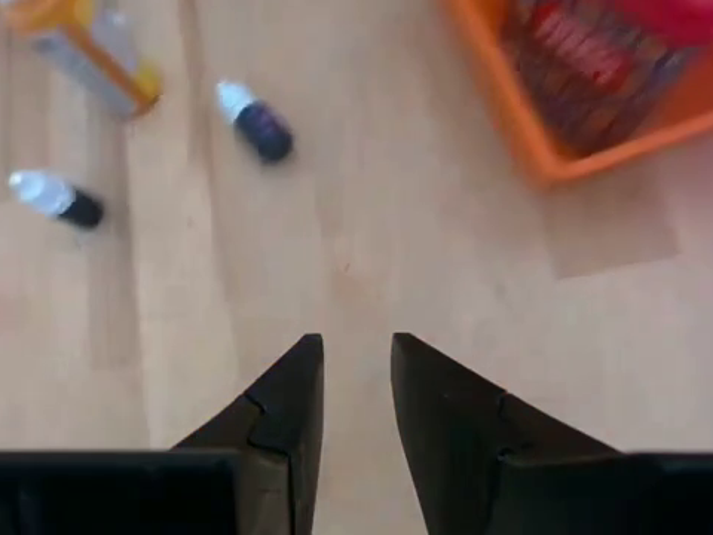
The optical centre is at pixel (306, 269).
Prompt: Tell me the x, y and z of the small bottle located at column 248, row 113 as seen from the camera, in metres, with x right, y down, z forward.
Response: (-0.028, -0.072, 0.221)

